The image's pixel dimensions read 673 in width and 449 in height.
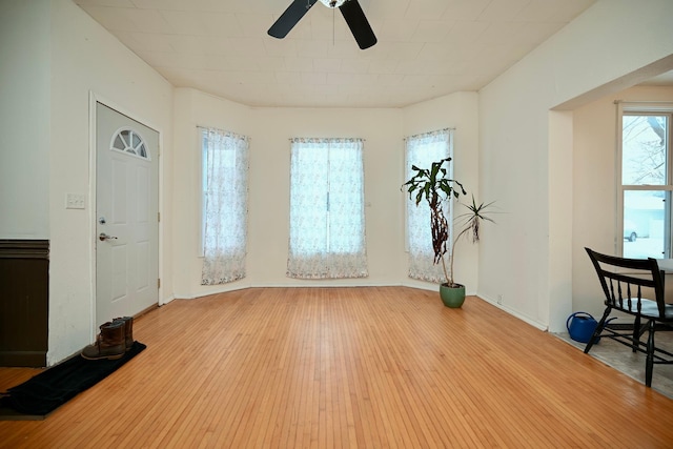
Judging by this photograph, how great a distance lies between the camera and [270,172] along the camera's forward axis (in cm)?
457

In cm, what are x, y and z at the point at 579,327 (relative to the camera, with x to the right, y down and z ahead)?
(220, 93, 261)

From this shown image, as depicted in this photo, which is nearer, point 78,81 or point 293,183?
point 78,81

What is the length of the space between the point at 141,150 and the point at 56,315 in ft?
6.12

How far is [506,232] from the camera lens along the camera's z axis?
351 cm

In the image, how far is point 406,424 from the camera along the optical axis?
5.24ft

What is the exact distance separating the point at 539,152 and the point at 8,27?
15.3ft

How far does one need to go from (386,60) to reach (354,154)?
154 cm

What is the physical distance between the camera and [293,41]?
2840mm

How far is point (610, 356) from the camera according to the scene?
2357 mm

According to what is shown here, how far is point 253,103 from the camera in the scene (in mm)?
4398

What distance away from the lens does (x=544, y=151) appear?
2920 millimetres

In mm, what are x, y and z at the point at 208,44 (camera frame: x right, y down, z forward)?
(-1285, -1808, 2906)

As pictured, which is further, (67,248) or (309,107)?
(309,107)

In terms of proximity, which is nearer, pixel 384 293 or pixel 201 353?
pixel 201 353

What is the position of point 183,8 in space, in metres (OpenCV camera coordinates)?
(-1.28, -1.80, 2.42)

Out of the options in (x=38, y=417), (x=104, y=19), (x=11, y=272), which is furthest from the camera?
(x=104, y=19)

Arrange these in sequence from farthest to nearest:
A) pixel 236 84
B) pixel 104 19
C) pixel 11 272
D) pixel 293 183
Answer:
pixel 293 183, pixel 236 84, pixel 104 19, pixel 11 272

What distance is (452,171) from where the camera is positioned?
414 centimetres

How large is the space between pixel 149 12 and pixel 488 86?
3.87m

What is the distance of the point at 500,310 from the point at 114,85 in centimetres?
484

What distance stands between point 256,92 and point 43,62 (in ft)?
7.23

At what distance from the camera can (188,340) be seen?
2666mm
